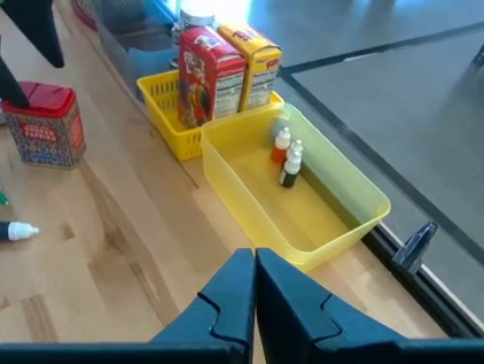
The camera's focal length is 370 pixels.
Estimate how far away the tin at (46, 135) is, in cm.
38.7
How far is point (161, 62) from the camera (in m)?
0.463
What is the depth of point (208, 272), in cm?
36.5
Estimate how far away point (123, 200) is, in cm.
40.6
